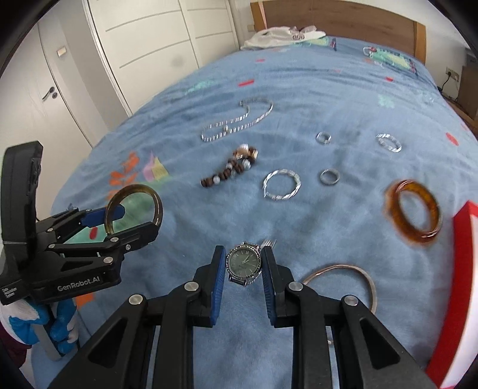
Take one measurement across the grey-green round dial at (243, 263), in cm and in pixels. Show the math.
Actual size ≈ 1.9 cm
Opposite edges: (243, 247), (243, 277)
Size in pixels = 277 − 247 = 30 px
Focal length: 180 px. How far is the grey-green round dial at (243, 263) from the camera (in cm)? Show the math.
Depth = focal length × actual size / size in pixels = 180 × 1.9 / 30 = 11.4 cm
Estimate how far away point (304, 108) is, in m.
0.276
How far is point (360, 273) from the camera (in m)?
0.124
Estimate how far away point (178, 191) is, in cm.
22.3
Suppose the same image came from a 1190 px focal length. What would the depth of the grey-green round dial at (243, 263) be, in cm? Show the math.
Depth = focal length × actual size / size in pixels = 1190 × 1.9 / 30 = 75.4 cm
